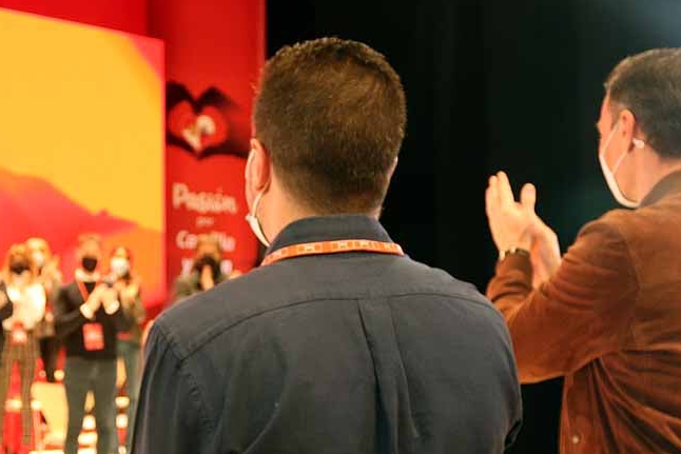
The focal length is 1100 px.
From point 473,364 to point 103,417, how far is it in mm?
5768

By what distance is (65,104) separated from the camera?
27.6 ft

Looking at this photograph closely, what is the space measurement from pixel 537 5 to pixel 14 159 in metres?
4.28

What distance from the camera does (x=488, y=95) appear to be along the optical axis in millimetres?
9365

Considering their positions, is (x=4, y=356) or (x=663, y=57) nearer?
(x=663, y=57)

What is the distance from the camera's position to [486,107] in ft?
30.9

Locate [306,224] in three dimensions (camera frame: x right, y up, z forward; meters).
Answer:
(-0.03, 0.00, 1.12)

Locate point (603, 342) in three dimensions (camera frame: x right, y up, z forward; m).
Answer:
(0.38, -0.17, 1.63)

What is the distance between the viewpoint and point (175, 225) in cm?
971

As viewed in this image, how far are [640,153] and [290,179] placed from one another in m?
0.80

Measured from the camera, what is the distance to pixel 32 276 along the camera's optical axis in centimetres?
718

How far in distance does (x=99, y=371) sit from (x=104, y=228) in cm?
233

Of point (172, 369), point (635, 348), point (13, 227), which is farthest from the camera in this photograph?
point (13, 227)

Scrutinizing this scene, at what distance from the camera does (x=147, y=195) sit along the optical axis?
8910 millimetres

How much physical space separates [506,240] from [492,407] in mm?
698

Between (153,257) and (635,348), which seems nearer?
(635,348)

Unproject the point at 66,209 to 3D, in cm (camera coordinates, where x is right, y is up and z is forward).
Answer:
(-211, 14, 845)

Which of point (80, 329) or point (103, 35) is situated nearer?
point (80, 329)

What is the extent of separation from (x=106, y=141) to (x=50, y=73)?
0.71 m

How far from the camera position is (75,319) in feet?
21.0

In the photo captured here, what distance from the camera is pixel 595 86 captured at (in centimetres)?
864

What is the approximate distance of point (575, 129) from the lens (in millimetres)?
8983

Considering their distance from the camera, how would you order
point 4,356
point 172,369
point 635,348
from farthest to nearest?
point 4,356 > point 635,348 > point 172,369
